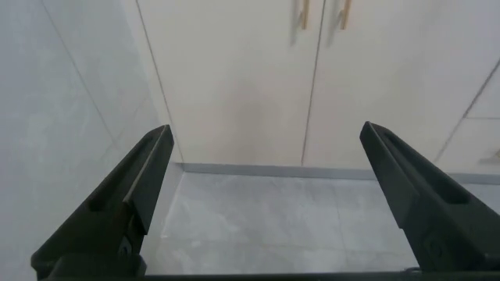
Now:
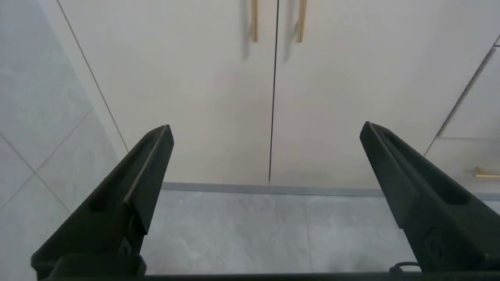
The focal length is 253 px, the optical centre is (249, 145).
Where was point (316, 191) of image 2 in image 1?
[343, 175]
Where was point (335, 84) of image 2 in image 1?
[371, 68]
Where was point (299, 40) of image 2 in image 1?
[343, 27]
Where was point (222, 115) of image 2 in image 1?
[265, 97]
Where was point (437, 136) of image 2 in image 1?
[463, 117]
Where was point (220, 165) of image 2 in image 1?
[258, 146]
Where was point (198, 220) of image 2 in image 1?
[234, 200]
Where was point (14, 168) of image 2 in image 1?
[99, 135]
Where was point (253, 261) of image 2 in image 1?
[288, 235]
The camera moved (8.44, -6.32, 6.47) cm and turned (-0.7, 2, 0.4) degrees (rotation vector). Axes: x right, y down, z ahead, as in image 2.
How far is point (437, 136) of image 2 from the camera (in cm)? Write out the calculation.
Match in image 1: (463, 117)
Lens distortion: too large to triangulate
Depth by eye ~ 59.7 cm
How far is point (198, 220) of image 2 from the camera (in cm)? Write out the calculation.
Match in image 1: (234, 200)
Lens distortion: small
With the camera's turn undone = (234, 200) rotated by (0.7, -2, -0.4) degrees = (226, 197)
Shift in x = 226 - 198 = 28 px
Pixels from centre = 226 - 249 = -23 px
Depth = (focal length * move right - pixels from centre * move ahead) / shift = (253 * 8.44 - (-23) * 6.47) / 28 = (2135.32 - (-148.81)) / 28 = 2284.13 / 28 = 81.6 cm
